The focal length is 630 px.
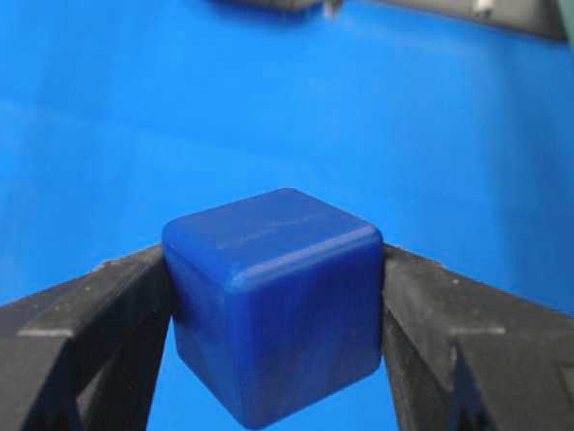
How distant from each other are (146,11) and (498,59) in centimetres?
36.2

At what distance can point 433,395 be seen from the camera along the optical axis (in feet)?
0.376

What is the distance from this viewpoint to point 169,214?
0.486m

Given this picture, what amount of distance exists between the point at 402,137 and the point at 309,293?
18.53 inches

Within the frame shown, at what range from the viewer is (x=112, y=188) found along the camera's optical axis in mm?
486

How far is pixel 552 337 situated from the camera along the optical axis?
0.281ft

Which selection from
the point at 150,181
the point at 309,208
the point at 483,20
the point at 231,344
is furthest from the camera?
the point at 483,20

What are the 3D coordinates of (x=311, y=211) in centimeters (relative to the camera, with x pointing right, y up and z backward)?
(0.6, 0.1, -14.6)

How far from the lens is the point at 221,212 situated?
0.150 meters

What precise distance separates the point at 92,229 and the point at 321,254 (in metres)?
0.366

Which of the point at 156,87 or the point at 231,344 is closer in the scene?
the point at 231,344

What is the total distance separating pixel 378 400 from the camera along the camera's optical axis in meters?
0.447

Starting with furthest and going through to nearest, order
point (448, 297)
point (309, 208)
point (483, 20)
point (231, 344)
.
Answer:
point (483, 20)
point (309, 208)
point (231, 344)
point (448, 297)

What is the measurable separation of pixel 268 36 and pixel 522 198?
0.929 feet

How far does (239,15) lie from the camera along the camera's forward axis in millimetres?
624

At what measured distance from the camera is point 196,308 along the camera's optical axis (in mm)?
139

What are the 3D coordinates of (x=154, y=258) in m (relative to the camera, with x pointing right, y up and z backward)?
(-0.028, -0.009, -0.132)

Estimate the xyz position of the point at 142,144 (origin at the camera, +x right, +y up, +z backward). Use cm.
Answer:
(-11.8, 5.8, -51.5)

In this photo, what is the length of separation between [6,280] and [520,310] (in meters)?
0.398

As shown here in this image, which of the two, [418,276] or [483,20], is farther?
[483,20]

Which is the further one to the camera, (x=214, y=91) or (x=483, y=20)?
(x=483, y=20)

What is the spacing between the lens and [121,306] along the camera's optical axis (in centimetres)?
10.5

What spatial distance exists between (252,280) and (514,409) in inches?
2.23
